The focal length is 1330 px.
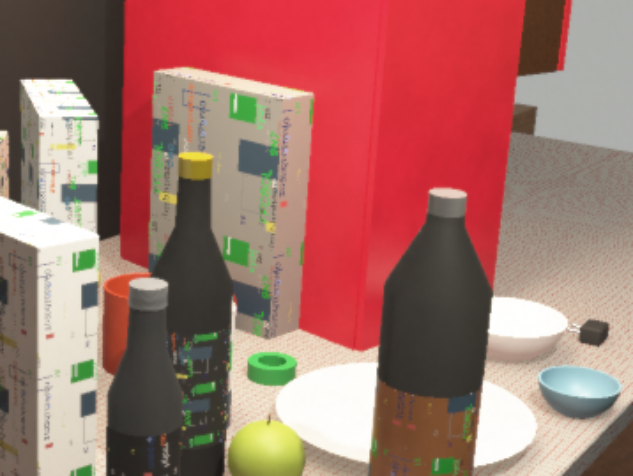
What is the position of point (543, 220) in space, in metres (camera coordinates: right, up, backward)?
(0.376, 0.029, -2.204)

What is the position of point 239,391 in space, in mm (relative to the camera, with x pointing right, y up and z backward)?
(-83, -165, -1431)

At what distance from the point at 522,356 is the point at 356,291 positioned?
20.8cm

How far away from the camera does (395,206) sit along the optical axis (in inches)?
61.01

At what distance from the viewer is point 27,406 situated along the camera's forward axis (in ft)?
3.327

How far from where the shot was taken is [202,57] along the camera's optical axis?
1.671 m

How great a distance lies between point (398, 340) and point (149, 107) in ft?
2.633

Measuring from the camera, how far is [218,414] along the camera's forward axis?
1.202m

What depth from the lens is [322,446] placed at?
125.8cm

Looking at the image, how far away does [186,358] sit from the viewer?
3.837ft

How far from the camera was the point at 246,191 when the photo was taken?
5.130 feet

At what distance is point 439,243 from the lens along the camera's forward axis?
3.412 ft

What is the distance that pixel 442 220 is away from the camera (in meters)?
1.041

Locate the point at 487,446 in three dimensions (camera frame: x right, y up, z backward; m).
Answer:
(0.170, -0.207, -1.318)
